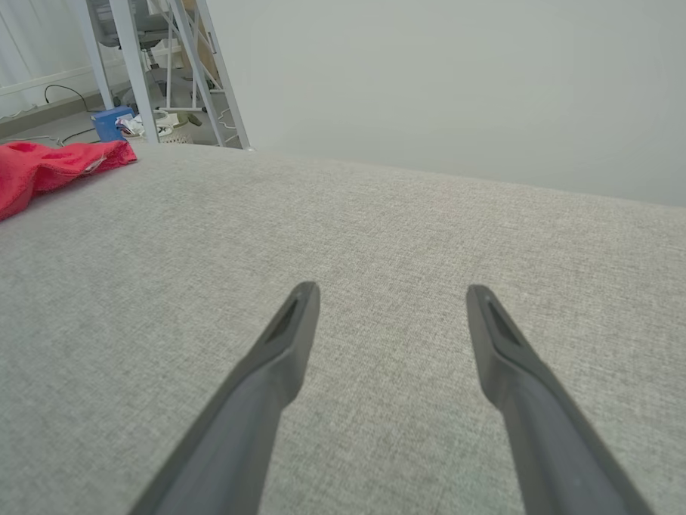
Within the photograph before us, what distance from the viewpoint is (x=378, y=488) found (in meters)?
0.11

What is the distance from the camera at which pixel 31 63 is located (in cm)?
240.4

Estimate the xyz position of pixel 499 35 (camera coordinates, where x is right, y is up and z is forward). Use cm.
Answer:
(17.8, 25.3, 40.1)

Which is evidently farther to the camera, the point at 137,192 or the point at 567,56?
the point at 567,56

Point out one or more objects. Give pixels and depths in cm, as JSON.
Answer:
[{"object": "blue box", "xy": [108, 122], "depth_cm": 154.7}]

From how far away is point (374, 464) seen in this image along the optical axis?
0.379ft

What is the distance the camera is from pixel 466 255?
19.4 cm

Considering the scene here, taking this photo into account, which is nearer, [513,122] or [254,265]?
[254,265]

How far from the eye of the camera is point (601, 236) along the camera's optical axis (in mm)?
197

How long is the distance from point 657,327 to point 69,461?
0.23 m

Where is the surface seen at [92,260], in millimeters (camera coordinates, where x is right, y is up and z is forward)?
(-159, -2, 248)

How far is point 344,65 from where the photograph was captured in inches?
21.46

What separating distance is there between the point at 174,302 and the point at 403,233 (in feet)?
0.43

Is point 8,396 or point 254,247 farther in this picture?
point 254,247

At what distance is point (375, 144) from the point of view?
591mm

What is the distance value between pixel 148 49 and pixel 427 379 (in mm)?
2862

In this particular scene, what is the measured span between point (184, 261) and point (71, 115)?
301.7 centimetres

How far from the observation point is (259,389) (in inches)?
2.96
